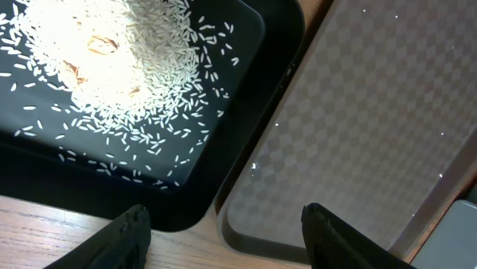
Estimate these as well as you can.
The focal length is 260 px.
Q1. Work out how far the black tray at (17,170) is from the camera's viewpoint. Answer in mm. No need to be exact. Answer in a sentence.
A1. I'd say 171 mm.

Q2. How far do I shift left or right to line up with the black tray in mm? No need to be exact. Tell me briefly.
A2. Roughly 137 mm to the left.

